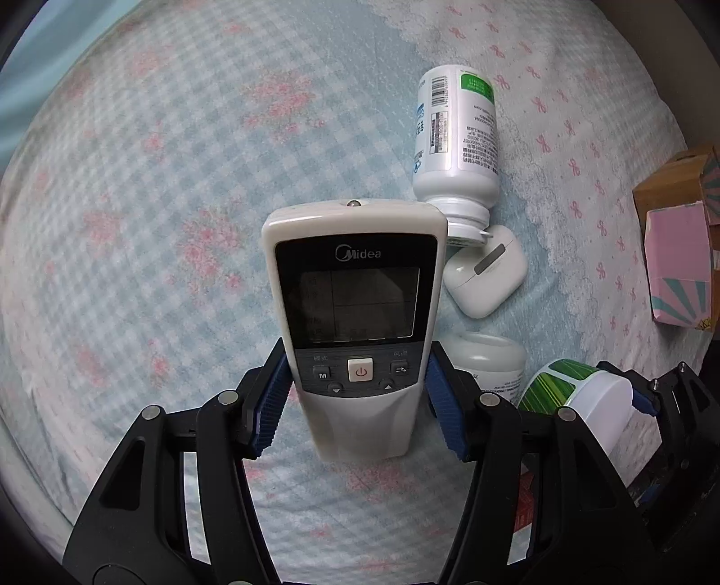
The floral bedspread at (134, 225): how much farther than the spot at (325, 402) (m)? Number only. Answer: 0.038
What depth would a depth sensor at the camera report for the green label at (572, 396) (m)? Number only. Answer: 0.114
Give me the range from the camera to the spot at (454, 357). (in m) Number only. Answer: 0.134
